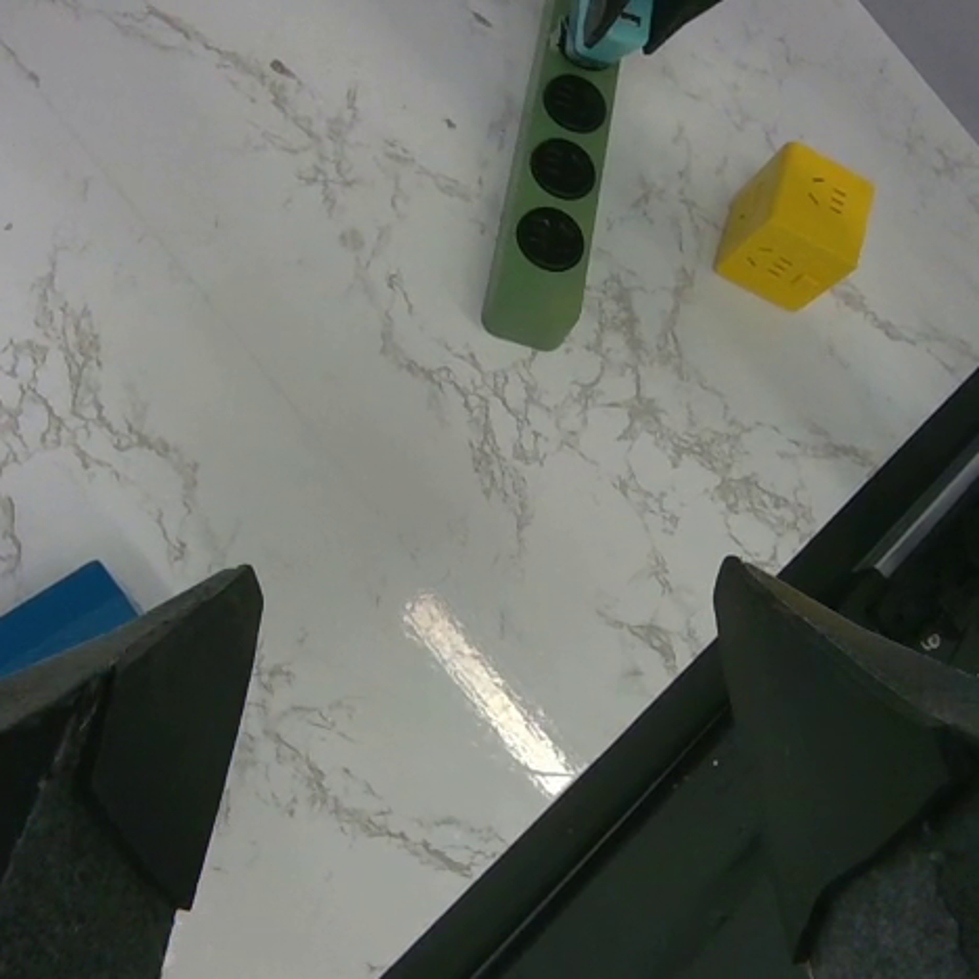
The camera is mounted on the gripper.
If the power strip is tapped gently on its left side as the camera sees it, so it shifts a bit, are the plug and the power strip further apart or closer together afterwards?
further apart
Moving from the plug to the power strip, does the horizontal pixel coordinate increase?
yes
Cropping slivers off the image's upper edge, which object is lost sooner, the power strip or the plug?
the power strip
